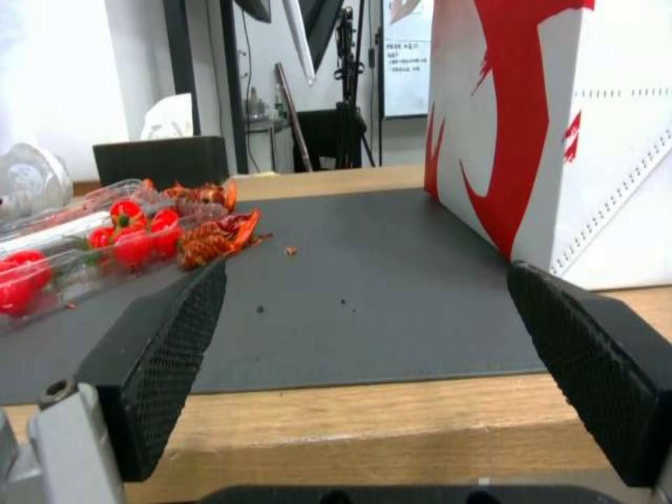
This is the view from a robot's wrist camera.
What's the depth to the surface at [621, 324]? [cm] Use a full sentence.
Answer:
The surface at [621, 324] is at a depth of 9 cm.
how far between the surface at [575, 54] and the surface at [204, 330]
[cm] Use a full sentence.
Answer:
A straight line from the surface at [575, 54] to the surface at [204, 330] would be 23 cm long.
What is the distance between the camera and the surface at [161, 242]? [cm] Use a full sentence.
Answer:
In camera coordinates, the surface at [161, 242] has a depth of 31 cm.
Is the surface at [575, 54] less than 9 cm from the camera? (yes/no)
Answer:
no
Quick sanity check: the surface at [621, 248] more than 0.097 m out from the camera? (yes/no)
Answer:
yes
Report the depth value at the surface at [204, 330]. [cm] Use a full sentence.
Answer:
The z-distance from the camera to the surface at [204, 330] is 11 cm.
